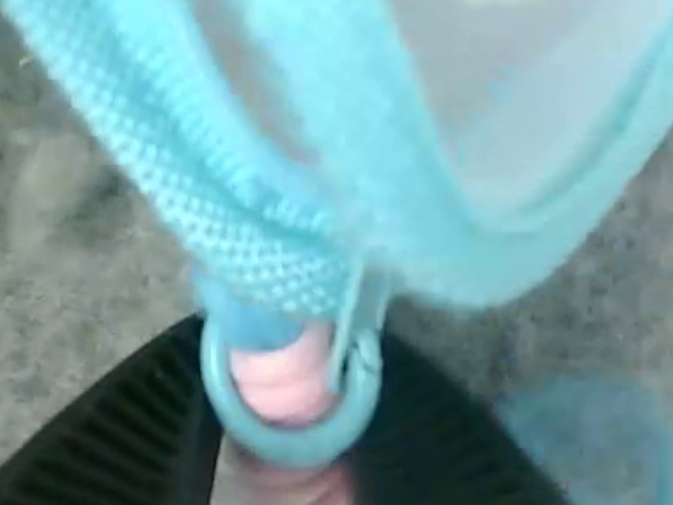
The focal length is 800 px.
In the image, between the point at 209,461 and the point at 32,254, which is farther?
the point at 32,254

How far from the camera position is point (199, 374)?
113 millimetres

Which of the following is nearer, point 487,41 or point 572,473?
point 487,41

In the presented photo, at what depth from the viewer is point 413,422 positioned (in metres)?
0.107

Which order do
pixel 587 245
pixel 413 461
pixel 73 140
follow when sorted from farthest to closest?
1. pixel 587 245
2. pixel 73 140
3. pixel 413 461

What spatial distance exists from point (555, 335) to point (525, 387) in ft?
0.041

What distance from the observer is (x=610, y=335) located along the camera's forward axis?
0.572 ft

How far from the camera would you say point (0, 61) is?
5.43 inches

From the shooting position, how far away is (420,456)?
10.1cm

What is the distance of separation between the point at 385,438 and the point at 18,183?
0.264ft

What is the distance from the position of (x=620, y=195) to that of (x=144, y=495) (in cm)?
11.9

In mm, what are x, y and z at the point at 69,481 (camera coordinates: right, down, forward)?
(-30, 25, 92)

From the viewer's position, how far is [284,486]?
12.5cm

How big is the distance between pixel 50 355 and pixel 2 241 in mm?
22

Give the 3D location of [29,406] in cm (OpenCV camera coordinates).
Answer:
(-5.5, 2.8, 14.7)

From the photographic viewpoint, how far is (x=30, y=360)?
0.479ft

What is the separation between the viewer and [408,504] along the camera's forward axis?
94 millimetres

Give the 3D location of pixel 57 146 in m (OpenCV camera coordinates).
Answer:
(-0.050, -0.019, 0.142)

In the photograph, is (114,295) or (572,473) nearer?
(114,295)

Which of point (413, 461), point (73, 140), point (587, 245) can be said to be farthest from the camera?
point (587, 245)

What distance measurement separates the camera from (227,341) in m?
0.111

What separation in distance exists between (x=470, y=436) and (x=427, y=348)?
6.2 centimetres

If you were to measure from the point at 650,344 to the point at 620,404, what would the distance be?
0.015 metres
